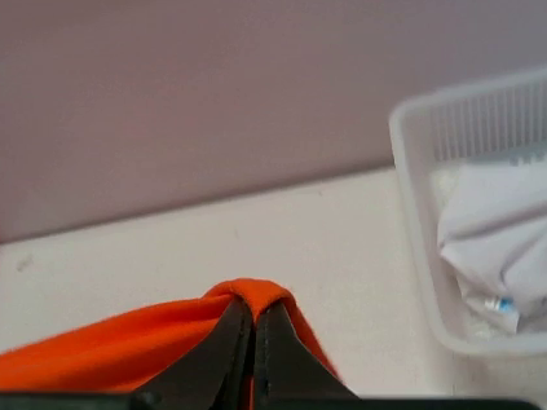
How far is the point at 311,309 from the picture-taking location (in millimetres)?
614

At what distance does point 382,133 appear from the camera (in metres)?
0.69

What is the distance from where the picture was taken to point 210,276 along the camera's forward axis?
698mm

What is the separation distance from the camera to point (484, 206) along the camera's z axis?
1.753 feet

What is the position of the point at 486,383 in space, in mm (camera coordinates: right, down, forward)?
(216, 180, 493)

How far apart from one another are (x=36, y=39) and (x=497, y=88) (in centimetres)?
54.3

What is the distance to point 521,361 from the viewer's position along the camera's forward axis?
0.49m

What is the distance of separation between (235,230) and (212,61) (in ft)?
0.79

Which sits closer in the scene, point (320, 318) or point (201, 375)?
point (201, 375)

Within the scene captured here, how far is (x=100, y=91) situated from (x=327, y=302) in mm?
387

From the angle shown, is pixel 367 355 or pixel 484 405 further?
pixel 367 355

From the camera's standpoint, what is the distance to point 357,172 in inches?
29.05

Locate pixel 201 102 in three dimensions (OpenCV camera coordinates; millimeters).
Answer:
(-92, -129, 659)

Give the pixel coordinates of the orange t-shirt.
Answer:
(101,349)

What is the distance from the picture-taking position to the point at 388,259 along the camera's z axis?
62.5 cm

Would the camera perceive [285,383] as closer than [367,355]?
Yes

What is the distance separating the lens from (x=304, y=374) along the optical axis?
0.274ft

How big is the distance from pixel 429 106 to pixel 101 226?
0.54 m
